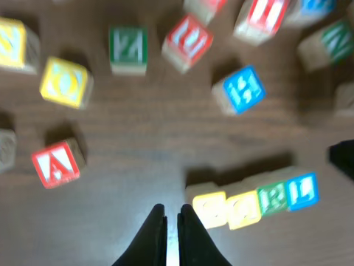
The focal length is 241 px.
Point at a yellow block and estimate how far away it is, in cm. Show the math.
Position in the image: (65, 81)
Endpoints: (60, 104), (73, 62)
Size in pixels = √((73 − 60)² + (104 − 62)²) = 44 px
Physical size ≈ 3.4 cm
Distance = focal length × physical size ÷ size in pixels = 241 × 3.4 ÷ 44 = 18.6 cm
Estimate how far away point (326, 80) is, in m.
0.25
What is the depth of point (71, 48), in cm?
21.1
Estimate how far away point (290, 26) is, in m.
0.24
